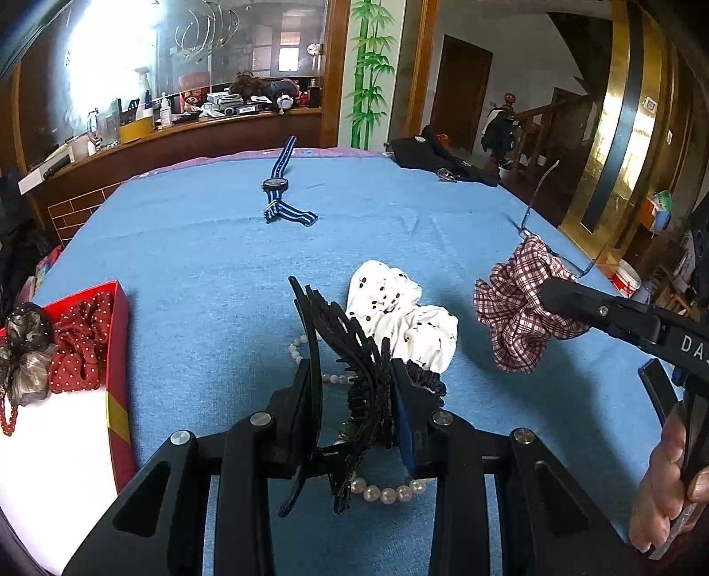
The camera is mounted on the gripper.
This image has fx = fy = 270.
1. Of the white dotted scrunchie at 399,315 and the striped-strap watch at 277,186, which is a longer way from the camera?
The striped-strap watch.
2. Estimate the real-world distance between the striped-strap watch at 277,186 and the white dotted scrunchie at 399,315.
29.2 cm.
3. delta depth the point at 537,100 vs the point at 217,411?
264.7 cm.
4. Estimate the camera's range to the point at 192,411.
14.4 cm.
